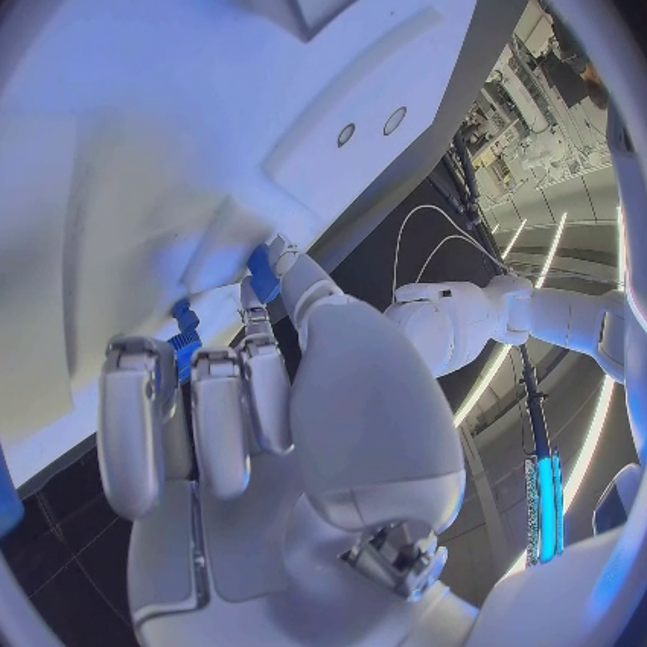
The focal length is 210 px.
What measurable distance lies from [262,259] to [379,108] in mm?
102

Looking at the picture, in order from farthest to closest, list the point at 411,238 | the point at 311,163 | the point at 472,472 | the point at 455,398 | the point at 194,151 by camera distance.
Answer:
1. the point at 472,472
2. the point at 455,398
3. the point at 411,238
4. the point at 311,163
5. the point at 194,151

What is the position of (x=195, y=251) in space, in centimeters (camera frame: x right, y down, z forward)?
(-6.4, -2.9, 8.8)

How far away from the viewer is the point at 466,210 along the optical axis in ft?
1.843

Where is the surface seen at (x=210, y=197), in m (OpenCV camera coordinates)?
(-0.046, -0.043, 0.071)

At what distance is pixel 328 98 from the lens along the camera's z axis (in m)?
0.069

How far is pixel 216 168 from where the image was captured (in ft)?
0.205

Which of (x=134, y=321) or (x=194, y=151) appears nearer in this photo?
(x=194, y=151)

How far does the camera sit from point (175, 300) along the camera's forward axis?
10.4 cm

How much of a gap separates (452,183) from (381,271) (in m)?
0.378

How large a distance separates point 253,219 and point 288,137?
1.65 inches

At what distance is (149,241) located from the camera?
0.194 ft

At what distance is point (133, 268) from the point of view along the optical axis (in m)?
0.060

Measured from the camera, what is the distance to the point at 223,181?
0.070 m

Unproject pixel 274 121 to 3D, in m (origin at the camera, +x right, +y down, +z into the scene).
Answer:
(-0.018, -0.064, 0.065)

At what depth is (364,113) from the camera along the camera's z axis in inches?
3.46

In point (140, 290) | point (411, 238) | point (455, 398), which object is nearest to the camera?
point (140, 290)

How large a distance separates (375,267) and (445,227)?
11.11 inches

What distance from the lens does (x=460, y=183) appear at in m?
0.560

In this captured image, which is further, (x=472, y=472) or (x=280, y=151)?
(x=472, y=472)

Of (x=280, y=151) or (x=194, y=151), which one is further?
(x=280, y=151)

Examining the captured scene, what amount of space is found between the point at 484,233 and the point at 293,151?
749mm

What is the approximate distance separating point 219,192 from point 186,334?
7.7 centimetres
